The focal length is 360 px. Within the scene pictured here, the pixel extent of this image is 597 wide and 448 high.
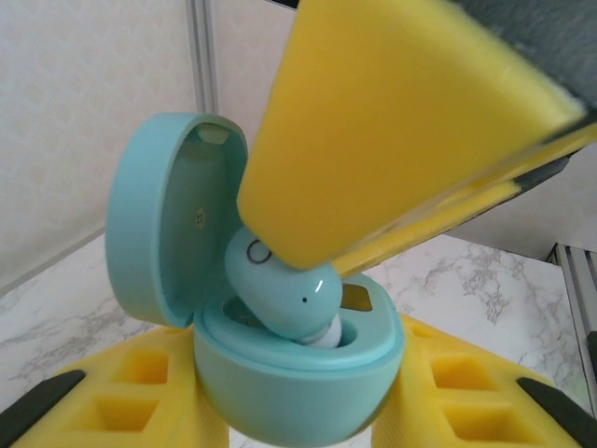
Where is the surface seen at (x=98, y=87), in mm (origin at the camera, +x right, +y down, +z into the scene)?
(-311, -213, 565)

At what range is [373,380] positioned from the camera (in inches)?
2.53

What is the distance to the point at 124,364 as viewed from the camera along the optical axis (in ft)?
0.234

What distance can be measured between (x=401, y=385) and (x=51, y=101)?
604mm

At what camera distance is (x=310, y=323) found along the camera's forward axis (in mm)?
60

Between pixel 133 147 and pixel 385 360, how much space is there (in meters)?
0.059

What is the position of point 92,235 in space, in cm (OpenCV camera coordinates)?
(-34.5, 2.1, 61.1)

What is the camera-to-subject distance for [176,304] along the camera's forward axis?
0.077m

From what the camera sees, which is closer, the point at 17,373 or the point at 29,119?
the point at 17,373

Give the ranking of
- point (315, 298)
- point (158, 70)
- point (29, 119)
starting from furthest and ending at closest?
1. point (158, 70)
2. point (29, 119)
3. point (315, 298)

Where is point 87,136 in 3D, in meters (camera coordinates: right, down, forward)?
(-0.333, -0.137, 0.572)

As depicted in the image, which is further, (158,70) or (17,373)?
(158,70)

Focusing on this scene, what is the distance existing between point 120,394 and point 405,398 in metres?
0.050

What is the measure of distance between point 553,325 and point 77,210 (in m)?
0.732

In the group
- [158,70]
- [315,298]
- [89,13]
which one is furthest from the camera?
[158,70]

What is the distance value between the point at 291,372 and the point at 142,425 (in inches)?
1.09

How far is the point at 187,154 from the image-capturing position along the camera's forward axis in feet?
0.254

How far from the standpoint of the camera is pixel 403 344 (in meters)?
0.071

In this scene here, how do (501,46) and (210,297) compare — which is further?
(210,297)

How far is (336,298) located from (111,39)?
65.5cm

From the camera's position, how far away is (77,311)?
467 mm

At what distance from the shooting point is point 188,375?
68 mm

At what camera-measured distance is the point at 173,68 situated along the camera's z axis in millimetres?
697
